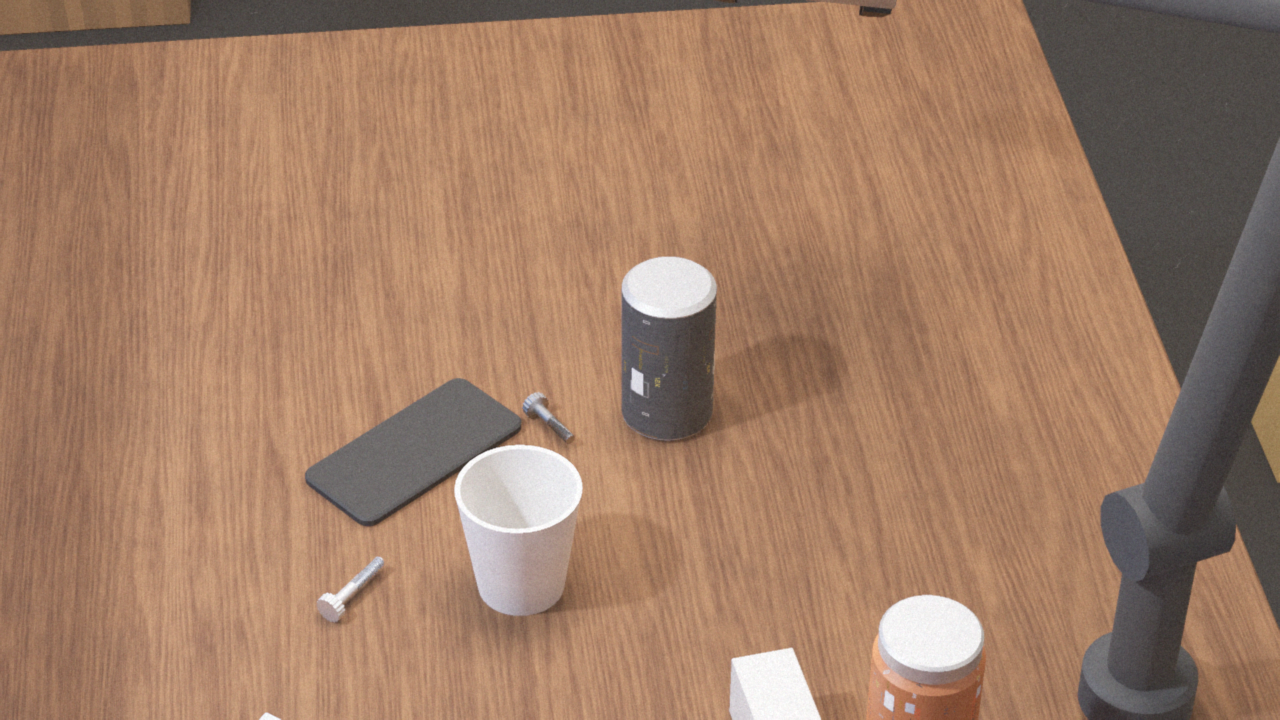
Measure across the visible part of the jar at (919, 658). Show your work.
Actual size ≈ 6.7 cm
Opposite edges: (872, 658), (985, 658)
Size in the image = 985 - 872 = 113 px
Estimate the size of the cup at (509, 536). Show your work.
Actual size ≈ 11.0 cm
Opposite edges: (496, 609), (526, 446)
Size in the image = √((526 - 496)² + (609 - 446)²) = 166 px
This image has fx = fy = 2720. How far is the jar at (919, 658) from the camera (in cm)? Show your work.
Distance = focal length × actual size / size in the image = 2720 × 6.7 / 113 = 161.3 cm
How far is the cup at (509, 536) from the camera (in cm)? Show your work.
Distance = focal length × actual size / size in the image = 2720 × 11.0 / 166 = 180.2 cm
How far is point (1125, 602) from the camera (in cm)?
168.6
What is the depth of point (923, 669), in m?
1.594
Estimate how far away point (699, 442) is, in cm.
194.7
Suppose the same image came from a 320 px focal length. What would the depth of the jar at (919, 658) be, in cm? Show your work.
Distance = focal length × actual size / size in the image = 320 × 6.7 / 113 = 19.0 cm
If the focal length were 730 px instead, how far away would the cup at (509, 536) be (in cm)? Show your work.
Distance = focal length × actual size / size in the image = 730 × 11.0 / 166 = 48.4 cm
